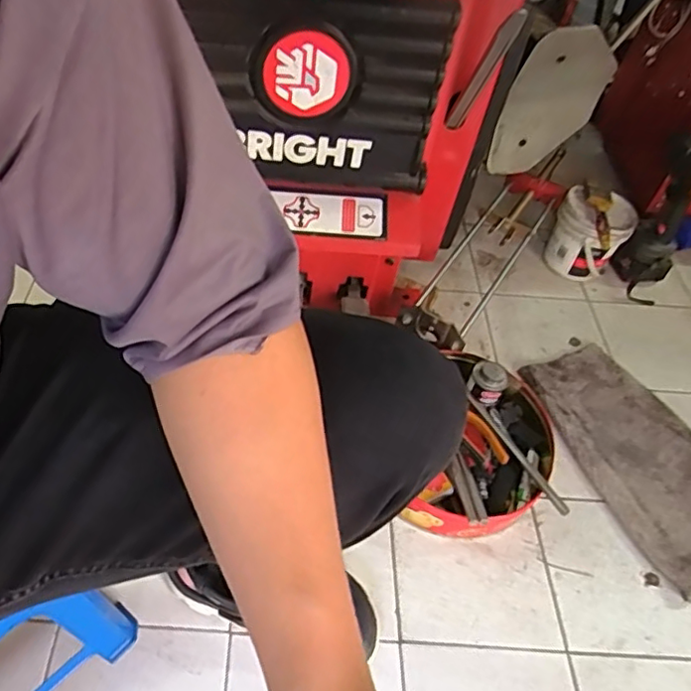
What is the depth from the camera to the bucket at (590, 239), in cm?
107.7
